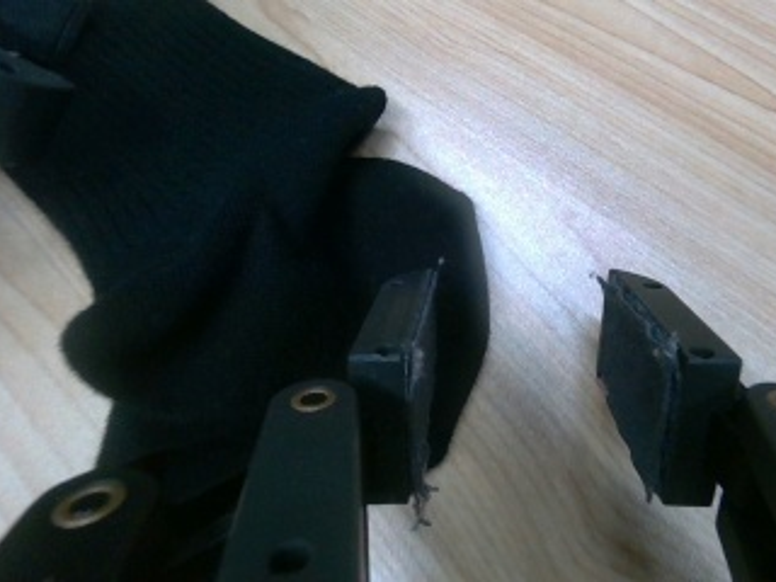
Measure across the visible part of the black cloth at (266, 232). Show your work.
Physical size ≈ 9.0 cm
Endpoints: (77, 256), (472, 207)
Size in pixels = √((472 - 77)² + (256 - 207)²) = 398 px
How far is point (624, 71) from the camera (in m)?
0.139
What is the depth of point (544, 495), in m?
0.103
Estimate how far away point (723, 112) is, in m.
0.131
